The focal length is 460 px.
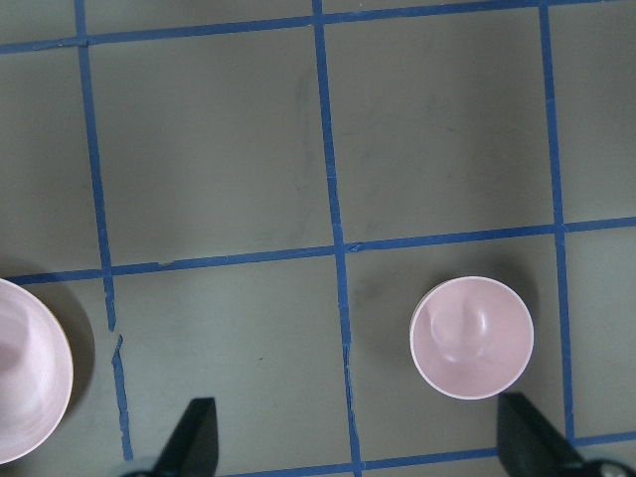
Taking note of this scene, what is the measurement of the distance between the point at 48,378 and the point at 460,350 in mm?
436

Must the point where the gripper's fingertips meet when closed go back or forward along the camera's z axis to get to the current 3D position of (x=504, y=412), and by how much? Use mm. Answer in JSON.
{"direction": "back", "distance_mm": 20}

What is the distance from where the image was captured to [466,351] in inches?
19.42

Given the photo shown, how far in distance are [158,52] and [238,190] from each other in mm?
162

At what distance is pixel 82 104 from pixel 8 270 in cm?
19.0

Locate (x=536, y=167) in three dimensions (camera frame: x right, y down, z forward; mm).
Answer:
(230, -77, 489)

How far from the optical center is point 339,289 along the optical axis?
1.614 feet

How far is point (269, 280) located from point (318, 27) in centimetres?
26.7

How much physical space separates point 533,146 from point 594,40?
0.128 m

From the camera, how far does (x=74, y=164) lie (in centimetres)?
47.5

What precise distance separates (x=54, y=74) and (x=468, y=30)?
42.8cm

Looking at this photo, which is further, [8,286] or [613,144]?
[613,144]

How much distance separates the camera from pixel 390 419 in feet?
1.651

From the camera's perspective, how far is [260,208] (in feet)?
1.586

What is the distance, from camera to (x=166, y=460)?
111 mm

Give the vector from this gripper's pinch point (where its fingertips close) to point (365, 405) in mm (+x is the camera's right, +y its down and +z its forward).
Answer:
(37, 122, 341)

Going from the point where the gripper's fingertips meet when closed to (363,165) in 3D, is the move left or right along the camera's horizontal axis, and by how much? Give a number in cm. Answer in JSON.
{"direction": "right", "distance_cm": 3.4}

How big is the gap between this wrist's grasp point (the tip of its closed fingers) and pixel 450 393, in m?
0.325

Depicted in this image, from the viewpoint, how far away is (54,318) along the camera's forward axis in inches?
18.01

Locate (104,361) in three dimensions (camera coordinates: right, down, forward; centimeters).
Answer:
(-22.7, 12.9, 48.8)

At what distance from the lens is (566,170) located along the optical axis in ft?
1.609

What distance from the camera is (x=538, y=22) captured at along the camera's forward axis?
0.479 m

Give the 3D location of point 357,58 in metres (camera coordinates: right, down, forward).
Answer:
(0.039, -0.188, 0.476)
